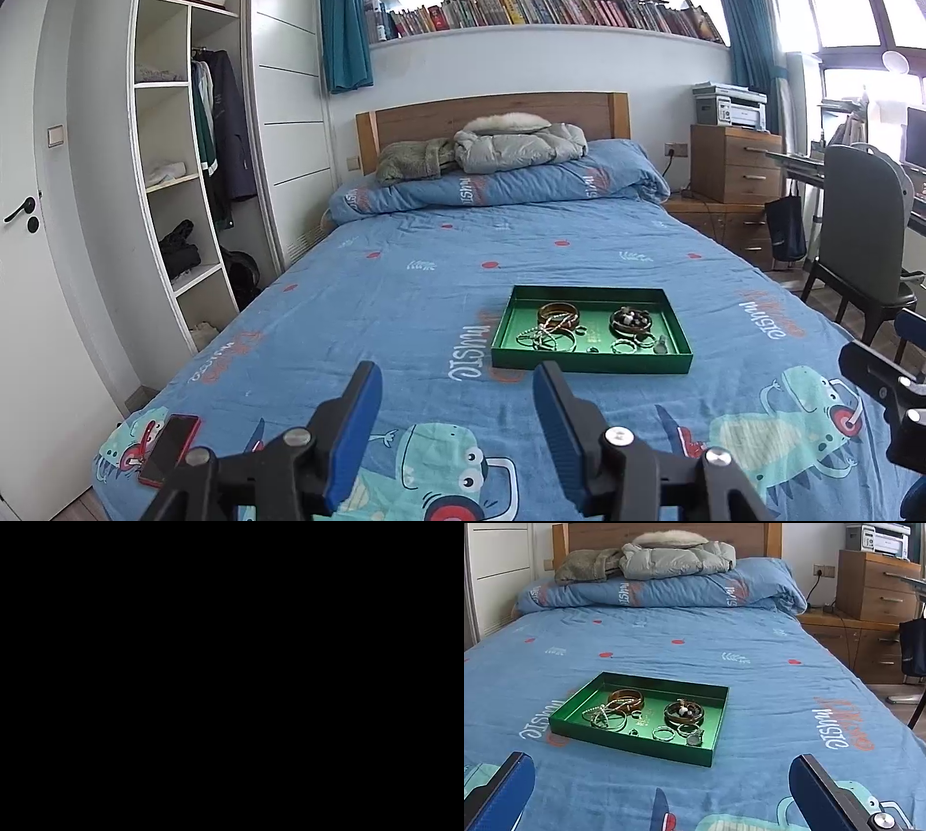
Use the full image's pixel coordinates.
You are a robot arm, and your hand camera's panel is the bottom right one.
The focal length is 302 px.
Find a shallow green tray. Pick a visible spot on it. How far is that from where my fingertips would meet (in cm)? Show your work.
Where the fingertips would meet: pixel (664, 749), depth ≈ 12.9 cm
Shallow green tray: pixel (577, 697), depth ≈ 60.8 cm
Forward = object depth - fingertip depth = 60.8 - 12.9 = 47.9 cm
Right of the fingertips ≈ -17.8 cm
Down from the fingertips ≈ 2.8 cm
Total distance = √(forward² + right² + down²) = √(47.9² + (-17.8)² + 2.8²) = 51.2 cm
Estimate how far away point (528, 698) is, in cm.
65.3
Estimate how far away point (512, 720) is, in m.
0.569
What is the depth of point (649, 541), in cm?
158.7
